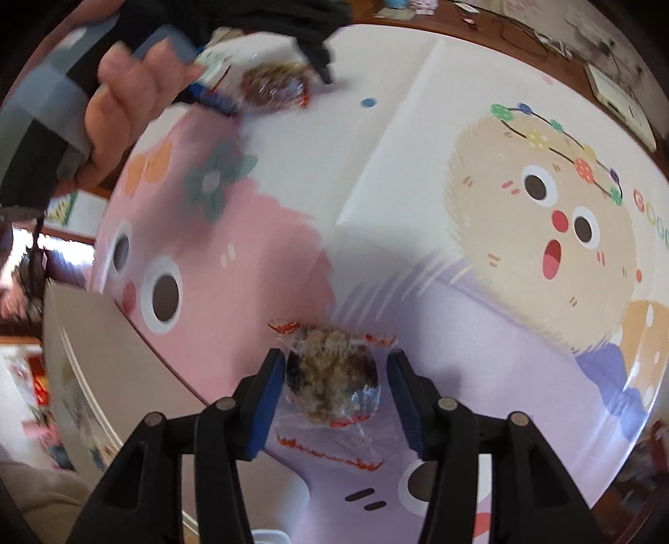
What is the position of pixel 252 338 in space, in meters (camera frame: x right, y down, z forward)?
(-0.053, 0.032, 0.154)

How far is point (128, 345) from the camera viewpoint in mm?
165

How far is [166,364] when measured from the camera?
0.18 meters

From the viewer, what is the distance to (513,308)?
116mm

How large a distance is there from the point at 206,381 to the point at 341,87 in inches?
9.66

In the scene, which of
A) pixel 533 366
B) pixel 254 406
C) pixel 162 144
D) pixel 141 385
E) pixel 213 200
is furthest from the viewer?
pixel 162 144

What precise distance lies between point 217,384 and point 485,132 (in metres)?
0.25

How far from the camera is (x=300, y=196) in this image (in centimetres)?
15.3

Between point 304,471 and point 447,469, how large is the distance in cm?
12.9

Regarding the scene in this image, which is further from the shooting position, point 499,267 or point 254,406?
point 499,267

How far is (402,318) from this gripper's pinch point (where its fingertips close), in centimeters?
4.0

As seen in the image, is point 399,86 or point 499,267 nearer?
point 499,267

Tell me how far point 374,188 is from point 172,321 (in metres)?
0.18

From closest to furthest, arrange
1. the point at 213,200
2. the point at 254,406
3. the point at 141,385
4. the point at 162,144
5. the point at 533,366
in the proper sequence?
the point at 254,406 → the point at 533,366 → the point at 141,385 → the point at 213,200 → the point at 162,144

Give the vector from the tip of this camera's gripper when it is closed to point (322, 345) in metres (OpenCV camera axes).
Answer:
(-0.007, -0.009, -0.010)

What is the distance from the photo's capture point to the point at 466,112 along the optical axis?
12.8 centimetres

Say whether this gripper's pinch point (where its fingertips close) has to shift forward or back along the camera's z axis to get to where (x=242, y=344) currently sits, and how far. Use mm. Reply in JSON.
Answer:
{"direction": "forward", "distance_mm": 27}

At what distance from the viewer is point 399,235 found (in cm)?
13.5

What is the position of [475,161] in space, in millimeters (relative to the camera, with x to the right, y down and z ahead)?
(86, -78, 126)

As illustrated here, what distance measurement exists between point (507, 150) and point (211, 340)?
0.24 m

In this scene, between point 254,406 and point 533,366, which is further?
point 533,366

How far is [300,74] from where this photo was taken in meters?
0.14

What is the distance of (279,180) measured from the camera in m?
0.16

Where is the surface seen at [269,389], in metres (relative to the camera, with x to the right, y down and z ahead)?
(-0.025, 0.039, 0.090)

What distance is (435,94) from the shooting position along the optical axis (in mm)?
134

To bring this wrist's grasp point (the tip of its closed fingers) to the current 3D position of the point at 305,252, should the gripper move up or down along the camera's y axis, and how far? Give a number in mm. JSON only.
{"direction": "up", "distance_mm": 58}

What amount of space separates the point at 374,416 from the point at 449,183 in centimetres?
14.1
